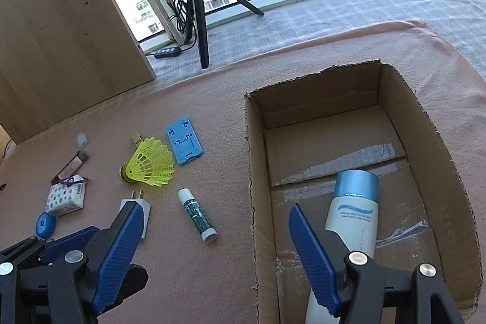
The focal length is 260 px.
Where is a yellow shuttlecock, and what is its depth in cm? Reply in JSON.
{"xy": [150, 165], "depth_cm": 31.1}
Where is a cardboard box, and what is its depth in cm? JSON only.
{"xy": [317, 126], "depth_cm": 28.1}
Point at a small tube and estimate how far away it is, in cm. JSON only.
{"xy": [208, 234], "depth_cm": 24.3}
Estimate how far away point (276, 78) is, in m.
0.363
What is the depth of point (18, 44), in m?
0.434
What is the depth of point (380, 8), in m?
0.383
